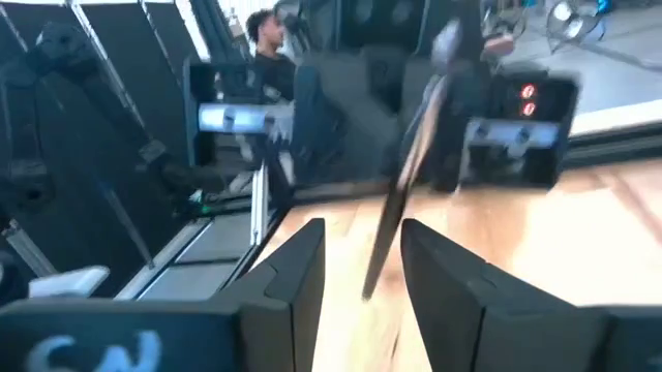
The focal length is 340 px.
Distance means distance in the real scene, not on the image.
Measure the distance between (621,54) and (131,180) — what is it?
14.600 feet

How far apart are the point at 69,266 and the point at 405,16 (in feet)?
8.467

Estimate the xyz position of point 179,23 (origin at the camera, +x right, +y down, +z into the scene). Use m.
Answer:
(-1.295, -1.440, 2.917)

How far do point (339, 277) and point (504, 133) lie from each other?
29.8cm

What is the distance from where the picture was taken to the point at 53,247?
2.010m

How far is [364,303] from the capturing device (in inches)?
14.46

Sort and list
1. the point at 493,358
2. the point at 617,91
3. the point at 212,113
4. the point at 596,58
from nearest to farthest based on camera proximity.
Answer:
the point at 493,358 → the point at 212,113 → the point at 617,91 → the point at 596,58

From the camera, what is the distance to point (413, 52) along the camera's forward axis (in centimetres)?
17.4

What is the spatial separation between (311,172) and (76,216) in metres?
2.565

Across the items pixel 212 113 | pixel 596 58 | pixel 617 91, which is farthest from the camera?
pixel 596 58

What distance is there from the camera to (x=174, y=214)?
72.2 cm

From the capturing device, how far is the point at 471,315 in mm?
65

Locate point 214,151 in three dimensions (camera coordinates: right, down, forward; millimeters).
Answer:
(-61, -19, 180)

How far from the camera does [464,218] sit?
17.63 inches

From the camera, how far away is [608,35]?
359.2cm

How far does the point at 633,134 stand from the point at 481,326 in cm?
59.3

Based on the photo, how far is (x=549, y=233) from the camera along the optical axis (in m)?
0.378

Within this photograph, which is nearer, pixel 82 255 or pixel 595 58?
pixel 82 255

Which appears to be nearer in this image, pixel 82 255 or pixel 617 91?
pixel 82 255

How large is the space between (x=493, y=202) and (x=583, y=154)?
14.8 centimetres

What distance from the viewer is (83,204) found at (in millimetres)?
2182

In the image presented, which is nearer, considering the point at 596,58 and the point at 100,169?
the point at 100,169

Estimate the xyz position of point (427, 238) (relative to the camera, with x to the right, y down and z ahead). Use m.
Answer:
(0.027, 0.014, 0.091)
